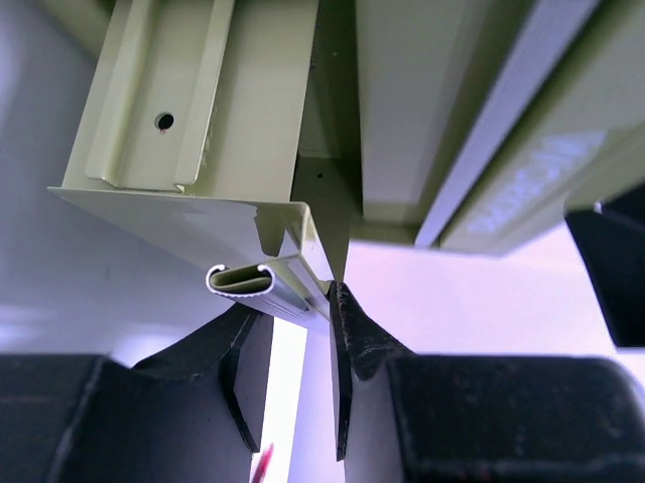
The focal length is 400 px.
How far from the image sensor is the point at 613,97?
11.5 cm

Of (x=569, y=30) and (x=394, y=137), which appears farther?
(x=394, y=137)

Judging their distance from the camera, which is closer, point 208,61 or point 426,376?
point 426,376

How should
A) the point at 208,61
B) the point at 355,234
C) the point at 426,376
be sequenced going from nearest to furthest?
the point at 426,376
the point at 208,61
the point at 355,234

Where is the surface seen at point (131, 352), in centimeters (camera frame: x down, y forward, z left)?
(4.6, 16.8, 7.8)

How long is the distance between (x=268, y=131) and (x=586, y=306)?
28.38 inches

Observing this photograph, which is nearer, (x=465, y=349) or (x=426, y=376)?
(x=426, y=376)

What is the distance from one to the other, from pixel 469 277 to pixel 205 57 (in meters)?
0.656

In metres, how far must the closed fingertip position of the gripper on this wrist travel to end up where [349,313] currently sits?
0.045

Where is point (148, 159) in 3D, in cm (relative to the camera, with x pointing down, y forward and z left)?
(-1.9, 8.8, 3.7)

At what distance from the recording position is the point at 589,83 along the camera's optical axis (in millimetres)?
110

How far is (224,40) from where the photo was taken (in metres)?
0.091

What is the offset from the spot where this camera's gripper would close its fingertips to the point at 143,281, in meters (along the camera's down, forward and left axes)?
(-0.001, 0.022, 0.069)

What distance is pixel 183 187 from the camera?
8.5 centimetres

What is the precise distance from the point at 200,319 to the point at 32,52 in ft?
0.519

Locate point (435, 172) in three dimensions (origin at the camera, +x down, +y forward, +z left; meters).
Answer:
(-0.038, 0.206, -0.063)

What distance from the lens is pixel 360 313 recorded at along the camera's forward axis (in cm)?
10.7

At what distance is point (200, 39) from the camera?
0.094m

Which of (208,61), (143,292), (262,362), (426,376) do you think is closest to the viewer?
(426,376)

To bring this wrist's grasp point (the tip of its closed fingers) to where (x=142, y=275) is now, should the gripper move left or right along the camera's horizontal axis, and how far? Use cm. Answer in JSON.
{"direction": "left", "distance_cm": 6.9}

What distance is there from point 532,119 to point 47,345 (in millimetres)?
175

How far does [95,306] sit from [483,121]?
0.502 ft

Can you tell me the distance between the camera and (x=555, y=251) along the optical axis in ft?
2.168

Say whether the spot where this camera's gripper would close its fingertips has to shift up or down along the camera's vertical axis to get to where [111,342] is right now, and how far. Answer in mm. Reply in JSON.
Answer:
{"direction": "down", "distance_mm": 21}

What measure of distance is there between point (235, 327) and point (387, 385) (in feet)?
0.210

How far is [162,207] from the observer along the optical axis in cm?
9.5

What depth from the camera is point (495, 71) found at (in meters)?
0.122
